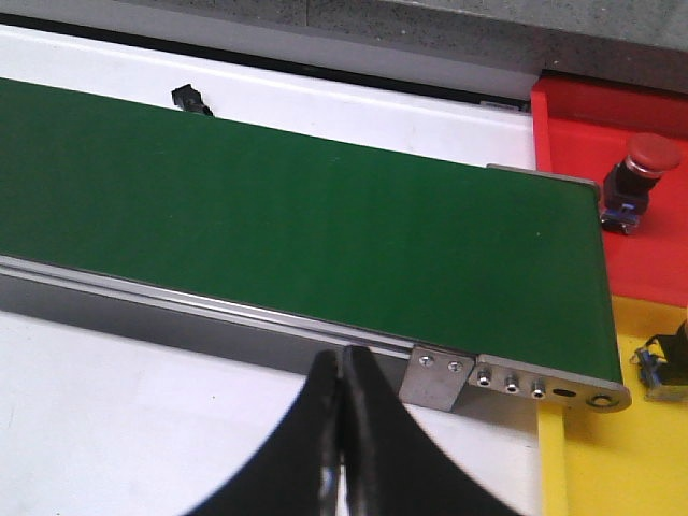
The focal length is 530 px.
What distance is point (483, 405) from the camera at? I need it in centimeters.

33.1 centimetres.

Work out how far point (592, 272) is from point (30, 436). I need it in centimeters.

34.1 centimetres.

What's the range from the camera to point (414, 241)? I need it in centimeters.

32.3 centimetres.

Can you tell how far point (362, 75) is from the camera? I need it in centimeters.

53.7 centimetres.

